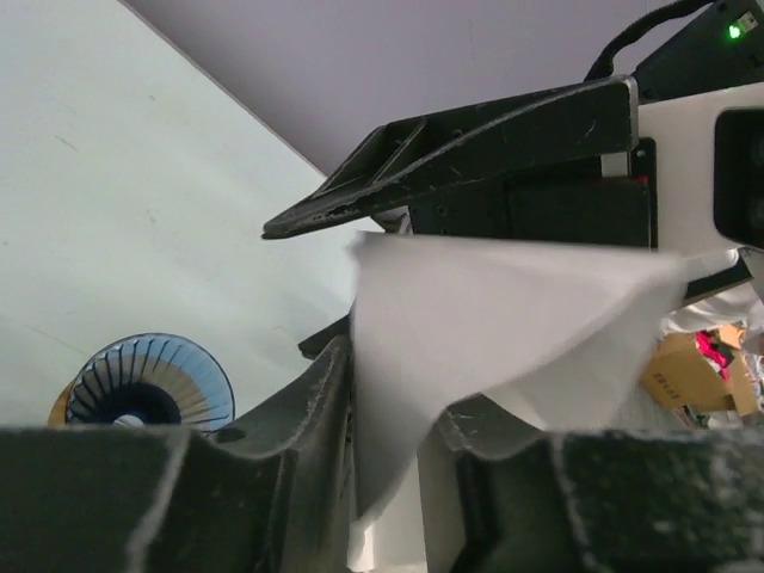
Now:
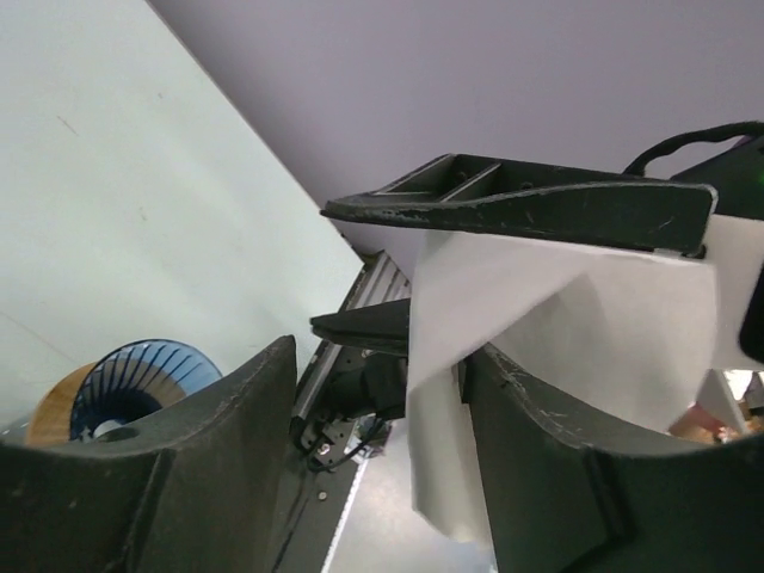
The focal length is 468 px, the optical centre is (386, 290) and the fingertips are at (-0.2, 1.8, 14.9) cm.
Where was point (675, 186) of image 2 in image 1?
[587, 89]
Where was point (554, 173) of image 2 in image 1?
[477, 113]
